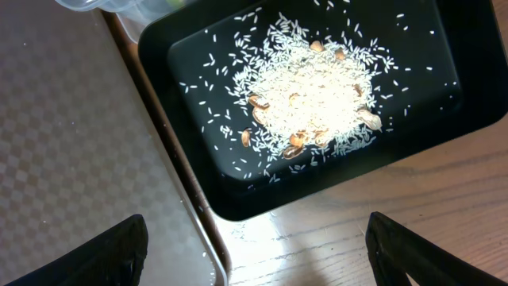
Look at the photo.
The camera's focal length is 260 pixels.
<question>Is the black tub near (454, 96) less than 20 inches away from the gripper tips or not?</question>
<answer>yes</answer>
